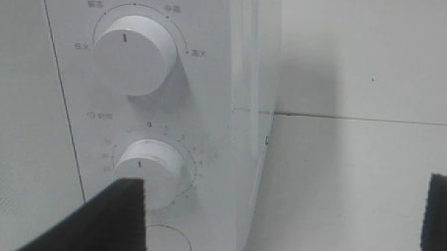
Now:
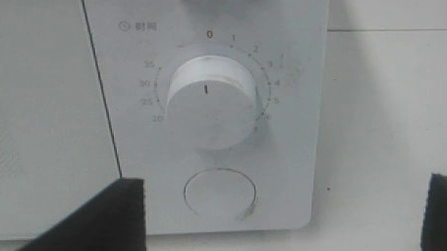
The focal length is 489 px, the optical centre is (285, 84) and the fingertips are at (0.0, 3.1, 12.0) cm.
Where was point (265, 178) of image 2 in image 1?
[197, 238]
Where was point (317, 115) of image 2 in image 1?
[232, 189]
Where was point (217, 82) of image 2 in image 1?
[147, 160]
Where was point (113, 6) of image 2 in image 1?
[83, 101]
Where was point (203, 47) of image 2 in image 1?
[145, 133]
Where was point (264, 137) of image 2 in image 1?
[194, 204]
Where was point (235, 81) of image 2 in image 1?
[161, 160]
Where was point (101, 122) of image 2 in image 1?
[75, 181]
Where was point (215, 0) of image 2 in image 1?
[151, 102]
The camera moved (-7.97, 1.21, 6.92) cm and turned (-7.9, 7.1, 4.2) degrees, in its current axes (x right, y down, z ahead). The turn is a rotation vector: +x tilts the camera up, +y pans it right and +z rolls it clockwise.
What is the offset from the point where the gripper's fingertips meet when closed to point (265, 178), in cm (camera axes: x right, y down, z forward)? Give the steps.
Match in image 1: (197, 238)
Lens distortion: small
Corrected for the turn = (197, 238) rotated by (7.9, -7.1, -4.2) degrees = (146, 178)
Parallax in x = 146 − 265 = -119 px
Pixels from centre = 146 − 285 = -139 px
Depth = (focal length × move right − pixels from centre × move ahead) ÷ parallax = (489 × (-7.97) − (-139) × 6.92) ÷ (-119) = (-3897.33 − (-961.88)) ÷ (-119) = -2935.45 ÷ (-119) = 24.7 cm
Right of the camera = (x − centre x) × depth ÷ focal length = (265 − 285) × 24.7 ÷ 489 = -1.0 cm
Down from the camera = (y − centre y) × depth ÷ focal length = (178 − 84) × 24.7 ÷ 489 = 4.7 cm
From the fingertips = (right, down, depth) − fingertips = (-1.0, 4.7, 24.7) − (0.0, 3.1, 12.0) = (-1.0, 1.6, 12.7) cm
Is that point where the fingertips would close? no
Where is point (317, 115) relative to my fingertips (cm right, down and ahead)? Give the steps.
Match in image 1: (232, 189)
Lens distortion: small
Corrected for the turn = (232, 189) rotated by (7.9, -7.1, -4.2) degrees = (177, 127)
Parallax in x = 177 − 317 = -140 px
Pixels from centre = 177 − 285 = -108 px
Depth = (focal length × move right − pixels from centre × move ahead) ÷ parallax = (489 × (-7.97) − (-108) × 6.92) ÷ (-140) = (-3897.33 − (-747.36)) ÷ (-140) = -3149.97 ÷ (-140) = 22.5 cm
Right of the camera = (x − centre x) × depth ÷ focal length = (317 − 285) × 22.5 ÷ 489 = 1.5 cm
Down from the camera = (y − centre y) × depth ÷ focal length = (115 − 84) × 22.5 ÷ 489 = 1.4 cm
From the fingertips = (right, down, depth) − fingertips = (1.5, 1.4, 22.5) − (0.0, 3.1, 12.0) = (1.5, -1.7, 10.5) cm
Is that point where the fingertips would close? no
